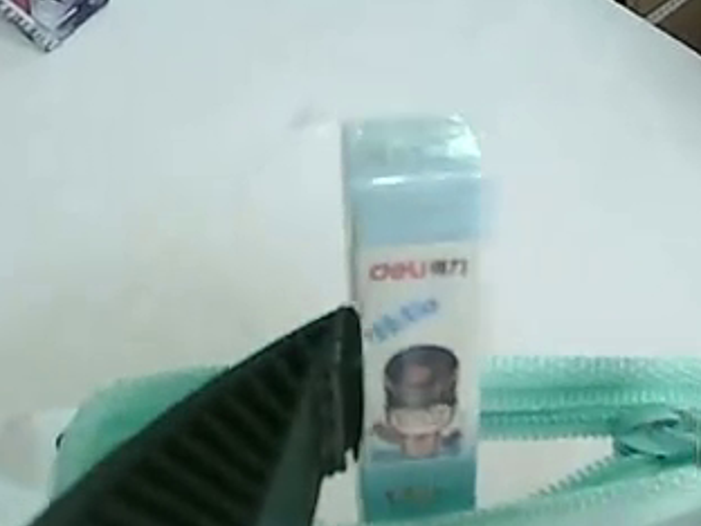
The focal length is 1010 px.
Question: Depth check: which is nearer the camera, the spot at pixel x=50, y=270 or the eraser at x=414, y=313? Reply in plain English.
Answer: Of the spot at pixel x=50, y=270 and the eraser at x=414, y=313, nearest the camera position is the eraser at x=414, y=313.

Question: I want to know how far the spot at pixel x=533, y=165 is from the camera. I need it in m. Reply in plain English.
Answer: The estimated depth of the spot at pixel x=533, y=165 from the camera is 0.466 metres.

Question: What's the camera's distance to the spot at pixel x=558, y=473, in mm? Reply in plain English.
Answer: In camera coordinates, the spot at pixel x=558, y=473 has a depth of 371 millimetres.

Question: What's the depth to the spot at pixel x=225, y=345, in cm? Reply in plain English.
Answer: From the viewpoint of this photo, the spot at pixel x=225, y=345 is 39.9 centimetres away.

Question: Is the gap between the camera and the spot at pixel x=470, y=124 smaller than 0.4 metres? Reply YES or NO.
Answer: NO.

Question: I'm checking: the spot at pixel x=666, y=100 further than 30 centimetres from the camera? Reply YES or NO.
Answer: YES.

